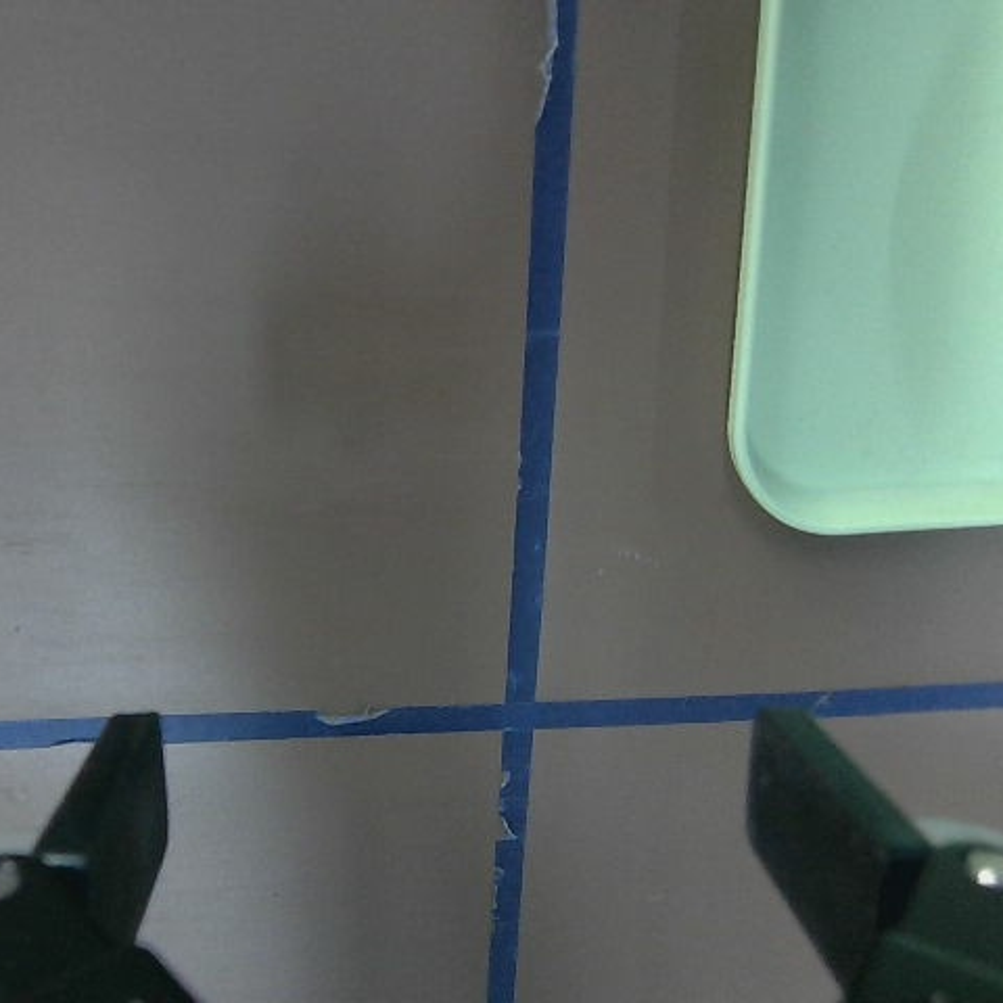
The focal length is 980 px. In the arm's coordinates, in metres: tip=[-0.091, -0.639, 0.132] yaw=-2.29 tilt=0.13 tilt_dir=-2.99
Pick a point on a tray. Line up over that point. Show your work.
Tray: at (884, 322)
Where the gripper would land: (387, 503)
Gap right in the image ~ 0.144 m
Gap up in the image ~ 0.048 m
Image right, in the arm's axes = (cos(yaw), sin(yaw)) = (cos(-2.29), sin(-2.29)) = (-0.659, -0.752)
Image up, in the arm's axes = (-sin(yaw), cos(yaw)) = (0.752, -0.659)
Move = gap right * image right + gap up * image up = 0.144 * (-0.659, -0.752) + 0.048 * (0.752, -0.659) = (-0.059, -0.140) m
Target = tip + move = (-0.091, -0.639) + (-0.059, -0.140) = (-0.150, -0.779) m
Length of the move = sqrt((-0.059)**2 + (-0.140)**2) = 0.152 m
Lined up already (within 0.02 m)? 0.152 >= 0.02, so no
